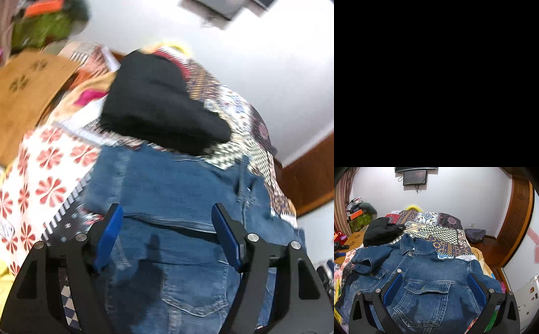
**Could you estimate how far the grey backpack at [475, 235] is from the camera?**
131.8 cm.

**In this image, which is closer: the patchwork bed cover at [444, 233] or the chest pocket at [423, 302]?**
The chest pocket.

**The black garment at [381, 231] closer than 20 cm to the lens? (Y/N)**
N.

